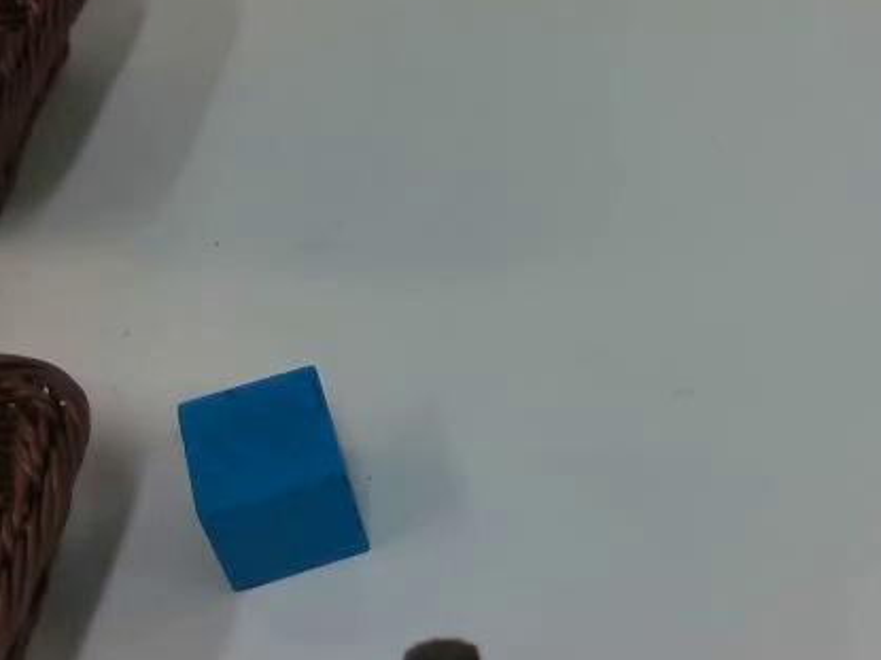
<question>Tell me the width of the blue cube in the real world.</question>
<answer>48mm</answer>
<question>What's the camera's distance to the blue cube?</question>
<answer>423mm</answer>
